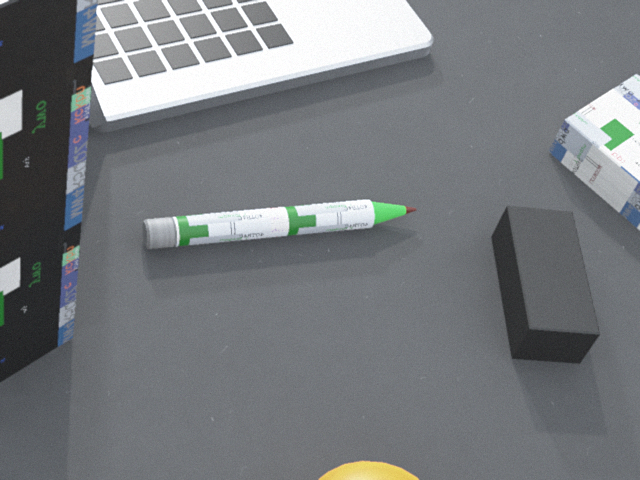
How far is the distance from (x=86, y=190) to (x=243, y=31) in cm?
13.7

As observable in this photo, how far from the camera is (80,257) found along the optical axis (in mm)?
560

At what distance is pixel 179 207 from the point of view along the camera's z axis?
1.935 feet

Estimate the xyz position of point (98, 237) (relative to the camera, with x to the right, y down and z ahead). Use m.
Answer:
(-0.105, -0.001, 0.569)

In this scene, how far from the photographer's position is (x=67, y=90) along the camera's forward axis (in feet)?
1.320

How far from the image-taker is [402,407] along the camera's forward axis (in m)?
0.544

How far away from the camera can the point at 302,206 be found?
589 millimetres

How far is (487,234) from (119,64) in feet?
0.690

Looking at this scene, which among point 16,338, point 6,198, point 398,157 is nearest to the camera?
point 6,198

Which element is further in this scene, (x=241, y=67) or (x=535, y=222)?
(x=241, y=67)

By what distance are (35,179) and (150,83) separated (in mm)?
206

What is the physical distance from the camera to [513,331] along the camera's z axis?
0.573 m

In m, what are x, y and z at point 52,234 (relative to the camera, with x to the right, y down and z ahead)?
(-0.102, -0.002, 0.459)

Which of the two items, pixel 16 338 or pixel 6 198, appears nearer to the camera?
pixel 6 198

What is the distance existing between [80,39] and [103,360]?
18.4 centimetres

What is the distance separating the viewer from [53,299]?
49.4 centimetres

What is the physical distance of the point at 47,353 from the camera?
525 mm

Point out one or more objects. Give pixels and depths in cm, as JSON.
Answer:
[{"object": "box", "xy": [544, 285], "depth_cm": 57.0}]
